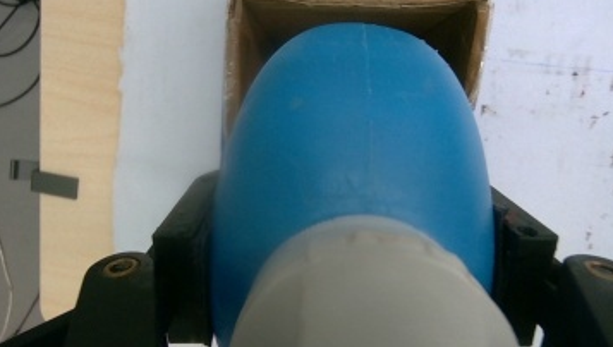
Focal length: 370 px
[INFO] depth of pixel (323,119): 7.4 cm.
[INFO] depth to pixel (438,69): 8.7 cm.
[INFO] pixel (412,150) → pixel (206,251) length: 4.7 cm.
